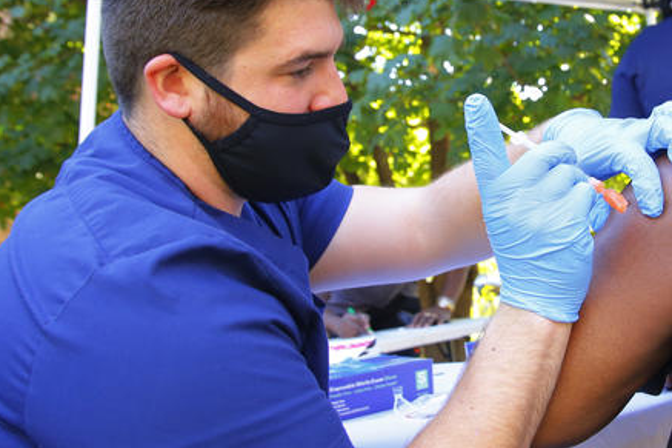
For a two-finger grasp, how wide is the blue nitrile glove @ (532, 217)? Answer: 3.6 inches
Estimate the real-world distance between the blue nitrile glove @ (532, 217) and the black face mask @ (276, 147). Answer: 8.5 inches
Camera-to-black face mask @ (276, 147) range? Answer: 34.0 inches
